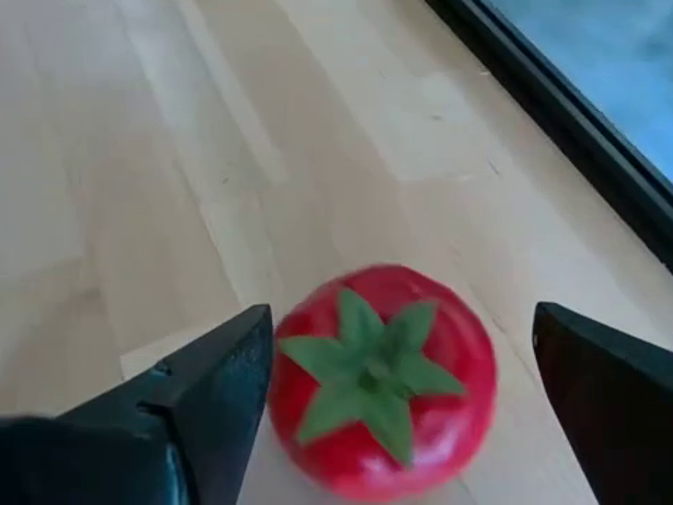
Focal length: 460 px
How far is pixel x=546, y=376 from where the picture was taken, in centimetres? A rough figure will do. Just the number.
10
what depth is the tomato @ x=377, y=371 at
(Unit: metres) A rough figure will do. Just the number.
0.11
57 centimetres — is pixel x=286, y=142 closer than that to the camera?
Yes
